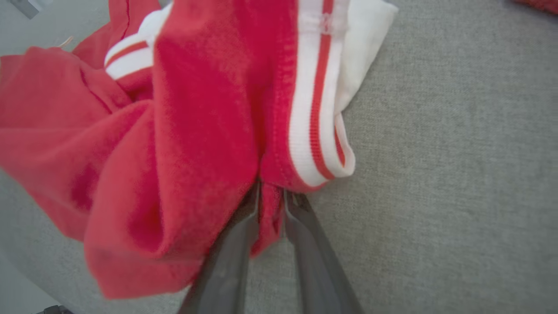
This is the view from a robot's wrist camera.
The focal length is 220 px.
Operator: How far back from the lens is the point at (75, 288), in cm?
Robot: 12.5
Operator: Tell me the distance from the camera to the point at (402, 101). In cm, please.
Robot: 10.4
Operator: Work out which of the point at (430, 28) and the point at (461, 133) is closer to the camera.
Robot: point at (461, 133)
Operator: Is the point at (430, 62) further back in the scene than the point at (474, 261)? (yes/no)
Robot: yes
Operator: Tell me if the point at (362, 143) is beyond 20 cm from the camera. (yes/no)
Robot: no
Operator: Give the 3D distance separating the point at (75, 288) and the point at (461, 133). In cm, please.
Robot: 23.0
Operator: Kindly provide the distance between the point at (362, 143) and the point at (430, 28). In cm, please.
Robot: 8.3
